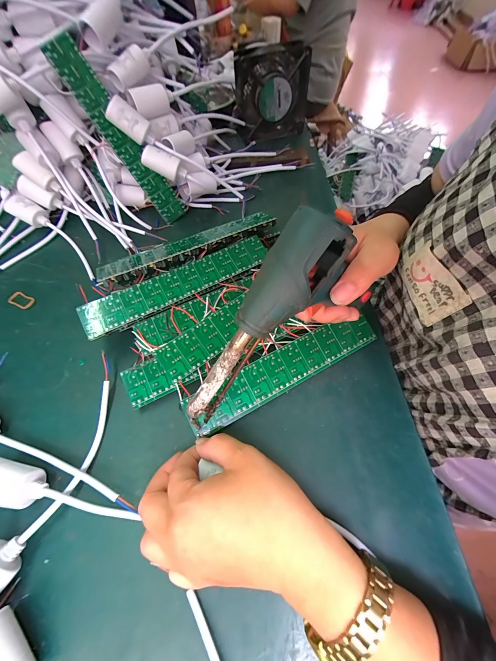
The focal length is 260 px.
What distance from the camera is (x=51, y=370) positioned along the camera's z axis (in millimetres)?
273

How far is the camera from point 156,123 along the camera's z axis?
0.334 m

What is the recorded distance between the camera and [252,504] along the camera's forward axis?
0.149 metres

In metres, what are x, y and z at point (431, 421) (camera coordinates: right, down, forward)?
(0.149, 0.074, 0.214)

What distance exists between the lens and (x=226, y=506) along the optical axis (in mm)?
149

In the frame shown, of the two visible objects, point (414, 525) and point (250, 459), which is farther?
point (414, 525)

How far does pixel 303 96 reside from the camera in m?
0.471

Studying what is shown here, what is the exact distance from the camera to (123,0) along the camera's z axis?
0.303 metres

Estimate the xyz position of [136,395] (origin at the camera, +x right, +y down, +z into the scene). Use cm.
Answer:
(-10.3, 6.0, 24.4)

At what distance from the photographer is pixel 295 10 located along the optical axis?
857 mm

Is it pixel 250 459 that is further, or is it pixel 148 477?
pixel 148 477

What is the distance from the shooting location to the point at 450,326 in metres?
0.194

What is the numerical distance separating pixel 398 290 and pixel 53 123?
457 mm

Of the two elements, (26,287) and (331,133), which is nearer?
(26,287)

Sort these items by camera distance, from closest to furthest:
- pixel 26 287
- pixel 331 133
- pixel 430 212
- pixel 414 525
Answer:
pixel 414 525, pixel 430 212, pixel 26 287, pixel 331 133

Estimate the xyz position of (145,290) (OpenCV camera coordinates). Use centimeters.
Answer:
(-10.4, -4.1, 26.8)

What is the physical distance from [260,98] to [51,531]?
24.85 inches

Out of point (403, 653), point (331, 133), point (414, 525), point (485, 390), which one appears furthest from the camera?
point (331, 133)

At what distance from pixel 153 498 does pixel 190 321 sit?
15.2 cm

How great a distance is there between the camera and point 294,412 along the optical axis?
0.245 meters

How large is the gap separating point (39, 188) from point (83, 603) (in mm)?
456

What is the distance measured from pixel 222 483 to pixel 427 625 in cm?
12.5

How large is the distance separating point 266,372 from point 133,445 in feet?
0.445
